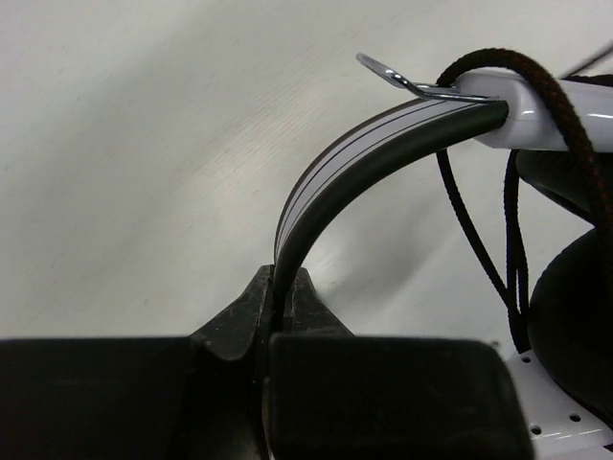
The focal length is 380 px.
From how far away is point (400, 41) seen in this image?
323 mm

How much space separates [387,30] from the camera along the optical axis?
321 millimetres

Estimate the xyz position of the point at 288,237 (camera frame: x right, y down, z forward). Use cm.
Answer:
(-0.3, 0.1, 11.4)

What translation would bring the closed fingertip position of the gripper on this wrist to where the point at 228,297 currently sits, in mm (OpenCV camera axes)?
(-52, 35, 153)

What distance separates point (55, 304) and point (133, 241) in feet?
0.24

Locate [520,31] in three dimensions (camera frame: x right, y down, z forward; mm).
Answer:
(205, -187, 344)

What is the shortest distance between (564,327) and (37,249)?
1.088ft

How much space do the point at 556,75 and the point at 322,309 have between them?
1.269 ft

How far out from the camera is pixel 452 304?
33.8 cm

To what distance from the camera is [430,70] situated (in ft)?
1.08

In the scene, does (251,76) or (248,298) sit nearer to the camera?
(248,298)

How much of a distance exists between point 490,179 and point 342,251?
0.15 metres

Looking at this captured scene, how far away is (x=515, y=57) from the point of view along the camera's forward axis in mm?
97

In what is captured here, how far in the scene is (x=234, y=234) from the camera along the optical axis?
302mm

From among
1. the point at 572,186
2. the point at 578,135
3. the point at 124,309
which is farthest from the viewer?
the point at 124,309

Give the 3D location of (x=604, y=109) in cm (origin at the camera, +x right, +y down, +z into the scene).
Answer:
(7.9, -3.2, 9.7)

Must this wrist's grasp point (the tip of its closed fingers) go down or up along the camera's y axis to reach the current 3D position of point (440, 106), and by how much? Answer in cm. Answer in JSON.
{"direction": "up", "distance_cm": 5.1}

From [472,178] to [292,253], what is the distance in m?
0.28

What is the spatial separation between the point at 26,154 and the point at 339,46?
25.7cm

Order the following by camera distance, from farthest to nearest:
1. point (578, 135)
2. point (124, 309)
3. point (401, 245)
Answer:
point (401, 245)
point (124, 309)
point (578, 135)

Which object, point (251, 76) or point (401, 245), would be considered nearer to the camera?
point (251, 76)

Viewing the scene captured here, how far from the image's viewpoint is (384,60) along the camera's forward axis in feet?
1.05

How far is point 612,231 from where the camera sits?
0.345 feet

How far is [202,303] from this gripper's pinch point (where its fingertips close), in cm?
17.0

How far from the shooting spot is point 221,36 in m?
0.30

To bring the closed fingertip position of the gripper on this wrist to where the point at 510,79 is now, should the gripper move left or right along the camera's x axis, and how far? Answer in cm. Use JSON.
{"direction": "right", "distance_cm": 6.0}

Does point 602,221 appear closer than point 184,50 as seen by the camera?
Yes
